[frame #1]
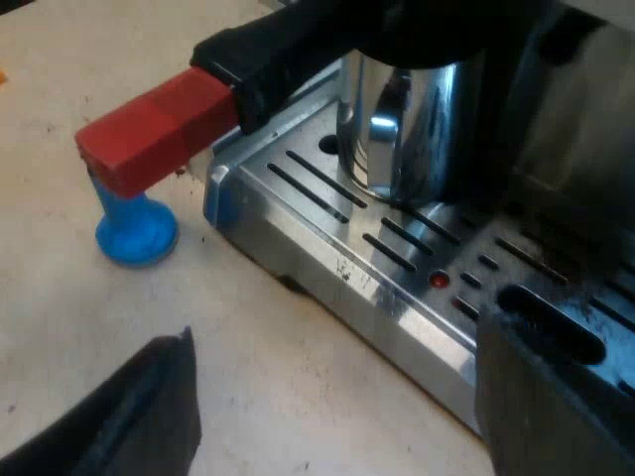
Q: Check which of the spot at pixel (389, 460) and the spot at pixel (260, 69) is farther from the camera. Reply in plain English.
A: Between the spot at pixel (389, 460) and the spot at pixel (260, 69), the more distant from the lens is the spot at pixel (389, 460).
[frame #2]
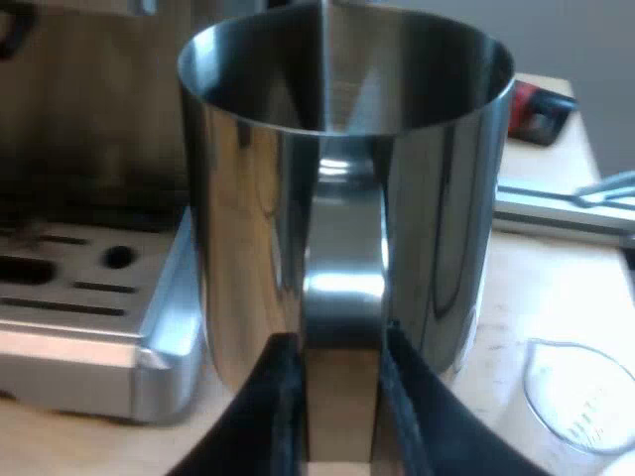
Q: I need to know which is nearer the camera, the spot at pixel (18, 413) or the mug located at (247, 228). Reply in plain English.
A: The nearer to the camera, of the spot at pixel (18, 413) and the mug located at (247, 228), is the mug located at (247, 228).
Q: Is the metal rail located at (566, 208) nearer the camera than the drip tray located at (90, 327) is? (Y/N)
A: N
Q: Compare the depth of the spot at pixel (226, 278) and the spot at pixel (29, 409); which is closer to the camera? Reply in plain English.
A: In the depth comparison of the spot at pixel (226, 278) and the spot at pixel (29, 409), the closer one is the spot at pixel (226, 278).
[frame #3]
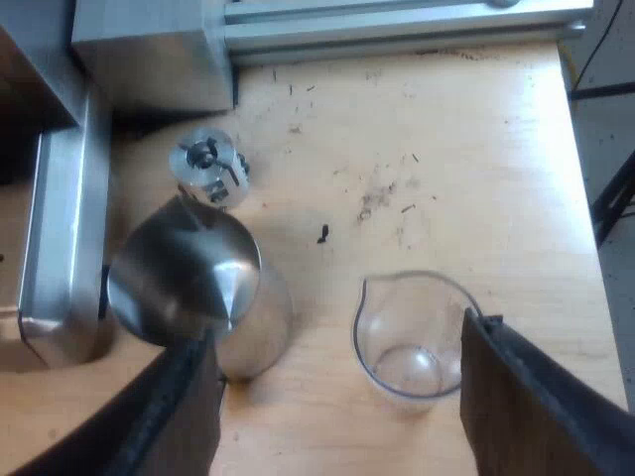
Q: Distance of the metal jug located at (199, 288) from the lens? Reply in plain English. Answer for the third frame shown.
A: The distance between the lens and the metal jug located at (199, 288) is 32.2 cm.
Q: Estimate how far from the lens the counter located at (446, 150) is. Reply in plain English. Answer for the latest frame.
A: The camera sees the counter located at (446, 150) at a depth of 40.0 cm.
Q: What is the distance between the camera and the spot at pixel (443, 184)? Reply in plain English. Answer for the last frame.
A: The camera's distance to the spot at pixel (443, 184) comes out to 39.1 cm.
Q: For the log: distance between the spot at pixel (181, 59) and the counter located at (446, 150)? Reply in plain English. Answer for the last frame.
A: As the crow flies, the spot at pixel (181, 59) to the counter located at (446, 150) is 17.7 cm.
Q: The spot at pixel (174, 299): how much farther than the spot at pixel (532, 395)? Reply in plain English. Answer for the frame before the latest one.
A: The difference in camera distance, the spot at pixel (174, 299) minus the spot at pixel (532, 395), is 8.5 cm.
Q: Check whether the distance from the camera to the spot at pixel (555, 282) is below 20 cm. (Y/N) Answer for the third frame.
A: N
